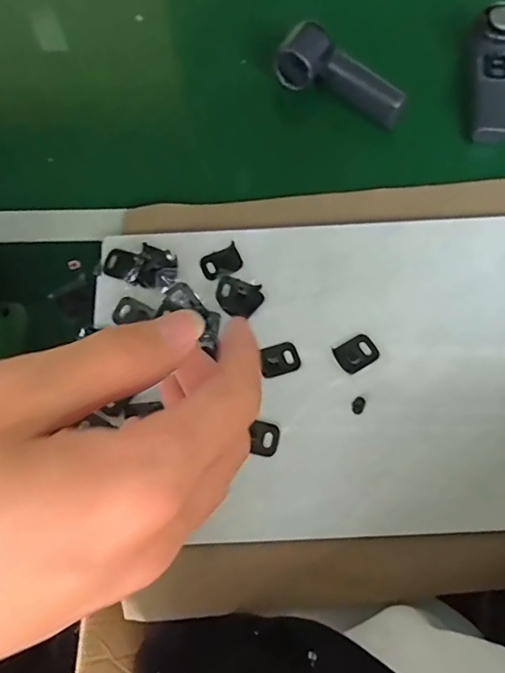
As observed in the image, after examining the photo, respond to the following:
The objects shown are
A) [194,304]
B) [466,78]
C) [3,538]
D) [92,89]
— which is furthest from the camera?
[92,89]

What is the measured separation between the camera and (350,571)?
39.9 cm

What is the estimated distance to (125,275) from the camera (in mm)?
480

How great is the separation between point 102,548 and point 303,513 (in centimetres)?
33.2

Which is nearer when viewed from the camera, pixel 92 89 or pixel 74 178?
pixel 92 89

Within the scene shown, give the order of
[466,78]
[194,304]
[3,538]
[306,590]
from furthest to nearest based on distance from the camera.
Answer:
[466,78] → [194,304] → [306,590] → [3,538]

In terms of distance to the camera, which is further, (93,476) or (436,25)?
(436,25)

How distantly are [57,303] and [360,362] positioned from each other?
0.983ft

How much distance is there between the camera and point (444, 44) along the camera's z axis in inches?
24.38

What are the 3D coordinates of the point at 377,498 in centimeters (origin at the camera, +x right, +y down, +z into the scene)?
(10.5, 13.7, 41.7)

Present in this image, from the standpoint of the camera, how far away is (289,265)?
0.49 m

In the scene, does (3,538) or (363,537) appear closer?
(3,538)

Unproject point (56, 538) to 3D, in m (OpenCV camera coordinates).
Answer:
(-0.041, 0.042, 0.101)

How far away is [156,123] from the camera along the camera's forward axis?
95.3 cm

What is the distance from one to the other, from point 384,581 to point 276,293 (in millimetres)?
266

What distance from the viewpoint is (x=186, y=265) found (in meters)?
0.49

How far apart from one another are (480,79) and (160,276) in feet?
1.42

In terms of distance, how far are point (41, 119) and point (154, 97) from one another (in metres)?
0.22

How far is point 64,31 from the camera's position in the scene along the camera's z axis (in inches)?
32.18

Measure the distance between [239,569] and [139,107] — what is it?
841mm

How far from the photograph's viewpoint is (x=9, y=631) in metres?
0.11

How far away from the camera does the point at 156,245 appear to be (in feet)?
1.62

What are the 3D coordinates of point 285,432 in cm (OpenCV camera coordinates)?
(2.9, 8.4, 43.3)
